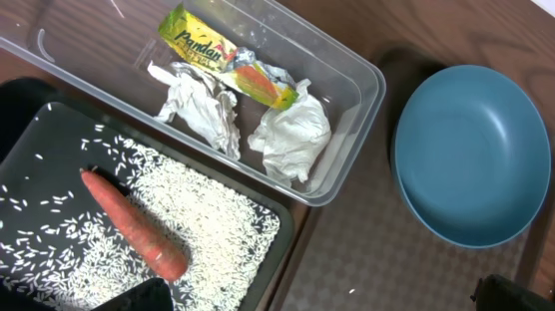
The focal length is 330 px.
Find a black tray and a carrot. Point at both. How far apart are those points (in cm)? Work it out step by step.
Black tray: at (284, 214), depth ≈ 34.5 cm
Carrot: at (135, 224), depth ≈ 29.1 cm
Difference across the image ≈ 13.0 cm
Depth difference = 34.5 - 29.1 = 5.4 cm
Distance = √(difference across the image² + depth difference²) = √(13.0² + 5.4²) = 14.1 cm
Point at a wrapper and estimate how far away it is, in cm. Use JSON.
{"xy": [225, 60], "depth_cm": 31.4}
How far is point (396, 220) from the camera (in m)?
0.380
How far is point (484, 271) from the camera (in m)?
0.406
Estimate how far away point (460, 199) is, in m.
0.398
